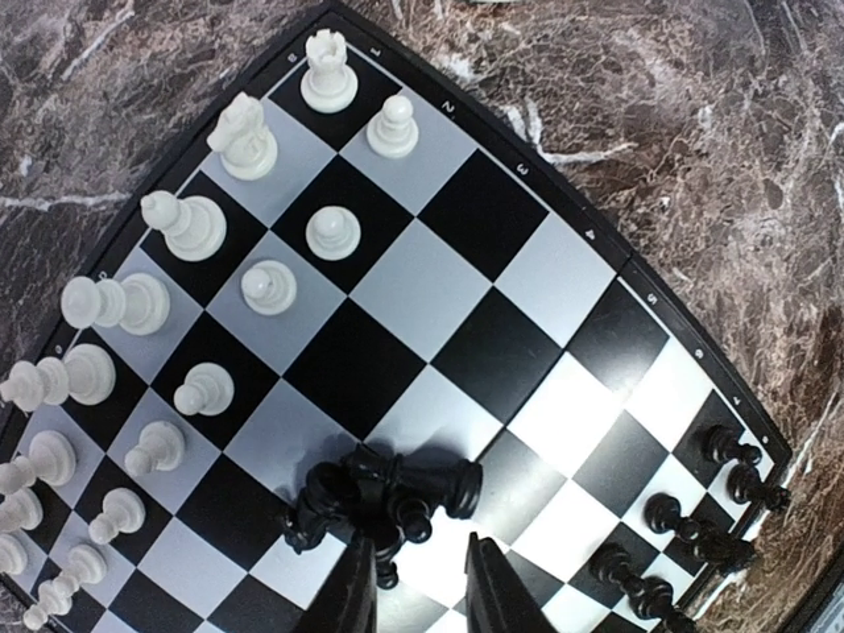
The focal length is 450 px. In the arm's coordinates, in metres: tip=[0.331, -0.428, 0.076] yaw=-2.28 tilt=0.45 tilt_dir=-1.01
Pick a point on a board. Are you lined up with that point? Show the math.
Board: at (493, 329)
Going straight down, the gripper lands at: (407, 511)
Gap right in the image ≈ 0.029 m
Gap up in the image ≈ 0.050 m
Image right, in the arm's axes = (cos(yaw), sin(yaw)) = (cos(-2.28), sin(-2.28)) = (-0.651, -0.759)
Image up, in the arm's axes = (-sin(yaw), cos(yaw)) = (0.759, -0.651)
Move = gap right * image right + gap up * image up = 0.029 * (-0.651, -0.759) + 0.050 * (0.759, -0.651) = (0.019, -0.055) m
New position = tip + move = (0.331, -0.428) + (0.019, -0.055) = (0.350, -0.483) m
Distance to move = sqrt(0.019^2 + (-0.055)^2) = 0.058 m
Lined up (within 0.02 m)? 0.058 >= 0.02, so no
